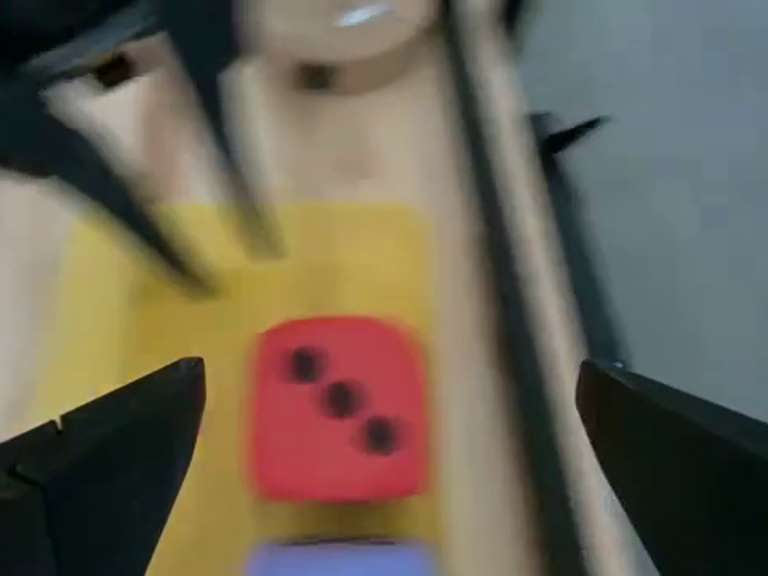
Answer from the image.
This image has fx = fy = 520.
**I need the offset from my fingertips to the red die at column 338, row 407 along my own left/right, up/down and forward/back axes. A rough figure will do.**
Along the gripper's own axes, the red die at column 338, row 407 is offset from the fingertips by 1 cm left, 7 cm down and 9 cm forward.

